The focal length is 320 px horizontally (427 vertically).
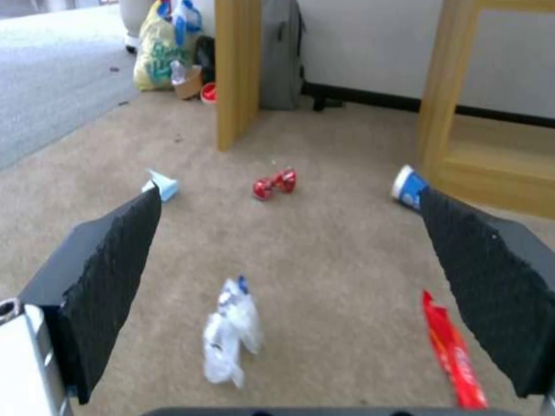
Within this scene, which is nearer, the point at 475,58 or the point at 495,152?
the point at 495,152

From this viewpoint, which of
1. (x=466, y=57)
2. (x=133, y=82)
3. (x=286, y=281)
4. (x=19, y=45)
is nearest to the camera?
(x=286, y=281)

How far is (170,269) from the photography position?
2.185 ft

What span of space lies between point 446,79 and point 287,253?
606 mm

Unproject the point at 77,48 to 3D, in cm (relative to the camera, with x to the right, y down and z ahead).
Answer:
(-135.9, -80.9, 206.2)

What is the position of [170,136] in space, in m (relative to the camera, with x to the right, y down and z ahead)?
(-0.395, -0.198, 1.146)

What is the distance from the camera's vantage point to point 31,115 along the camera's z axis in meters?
1.226

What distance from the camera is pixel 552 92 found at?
1.297 meters

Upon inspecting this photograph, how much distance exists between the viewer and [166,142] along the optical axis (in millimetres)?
1100

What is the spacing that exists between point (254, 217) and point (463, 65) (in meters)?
0.607

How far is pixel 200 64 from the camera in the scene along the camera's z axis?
4.816ft

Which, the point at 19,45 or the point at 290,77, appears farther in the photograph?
the point at 19,45

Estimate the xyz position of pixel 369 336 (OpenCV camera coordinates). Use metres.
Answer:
(0.166, 0.174, 0.582)

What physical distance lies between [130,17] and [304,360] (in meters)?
1.930

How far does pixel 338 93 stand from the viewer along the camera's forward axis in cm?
152.3

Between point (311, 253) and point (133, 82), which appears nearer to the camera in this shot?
point (311, 253)

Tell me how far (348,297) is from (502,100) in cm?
116.8

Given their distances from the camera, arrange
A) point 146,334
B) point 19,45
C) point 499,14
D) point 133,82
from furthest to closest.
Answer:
point 19,45
point 133,82
point 499,14
point 146,334

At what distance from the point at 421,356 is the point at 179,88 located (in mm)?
1239

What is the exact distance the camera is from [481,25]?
128.3 centimetres

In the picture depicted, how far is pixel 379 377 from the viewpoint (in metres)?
0.526

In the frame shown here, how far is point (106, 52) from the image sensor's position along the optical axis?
2038mm

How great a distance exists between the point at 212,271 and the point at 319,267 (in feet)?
0.759
